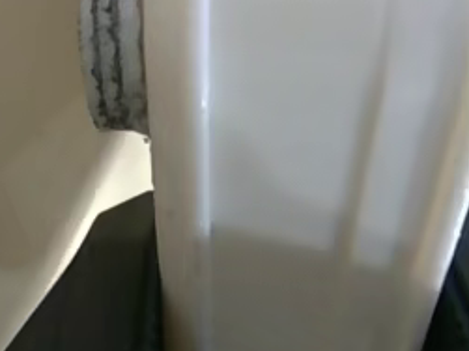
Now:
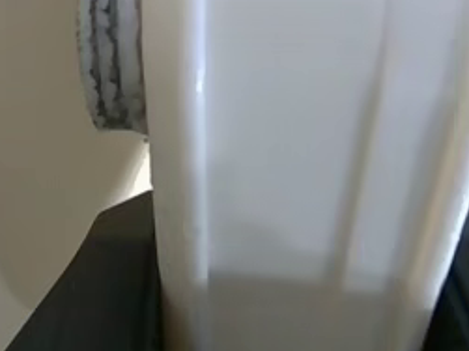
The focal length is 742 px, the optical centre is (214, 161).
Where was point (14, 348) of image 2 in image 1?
on the gripper
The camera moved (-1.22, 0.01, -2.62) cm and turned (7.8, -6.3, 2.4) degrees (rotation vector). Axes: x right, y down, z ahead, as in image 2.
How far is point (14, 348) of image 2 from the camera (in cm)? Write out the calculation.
Match in image 1: it moves with the camera, so can't triangulate
Depth by eye ≈ 6.3 cm
